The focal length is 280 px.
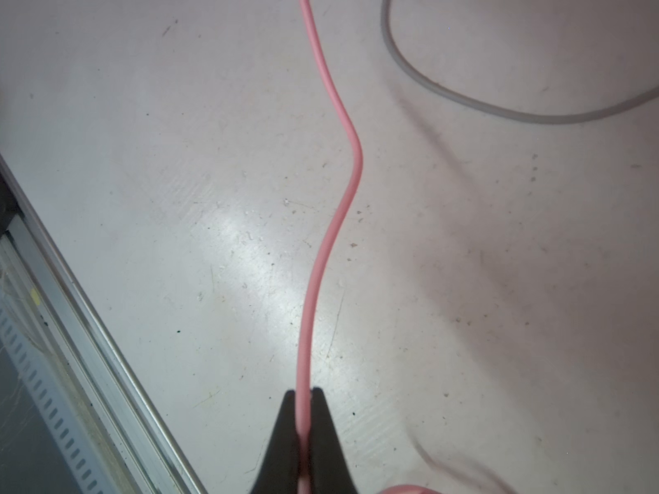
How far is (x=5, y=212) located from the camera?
0.250 meters

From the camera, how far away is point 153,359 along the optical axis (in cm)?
22.9

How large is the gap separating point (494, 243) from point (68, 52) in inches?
14.86

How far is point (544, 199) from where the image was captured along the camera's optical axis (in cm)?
16.3

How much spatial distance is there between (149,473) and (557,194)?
0.367 m

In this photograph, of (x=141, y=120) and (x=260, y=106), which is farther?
(x=141, y=120)

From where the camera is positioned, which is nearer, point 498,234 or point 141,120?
point 498,234

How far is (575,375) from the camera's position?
0.165 m

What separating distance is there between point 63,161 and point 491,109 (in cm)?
35.1

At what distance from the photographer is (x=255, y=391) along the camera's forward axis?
8.21 inches

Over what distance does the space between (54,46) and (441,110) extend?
34.3 cm

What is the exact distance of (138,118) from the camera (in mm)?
219

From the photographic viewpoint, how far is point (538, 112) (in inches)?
6.37

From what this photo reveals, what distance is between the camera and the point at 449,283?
176mm

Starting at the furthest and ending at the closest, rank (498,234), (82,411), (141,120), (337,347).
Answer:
(82,411) > (141,120) > (337,347) > (498,234)

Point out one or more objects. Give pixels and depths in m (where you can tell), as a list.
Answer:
- pink cable (337,215)
- grey cable (525,117)
- table (140,215): 0.224 m

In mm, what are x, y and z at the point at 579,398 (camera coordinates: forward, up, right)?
(165, -77, 136)

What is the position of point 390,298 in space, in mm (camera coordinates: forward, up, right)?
(184, -31, 38)
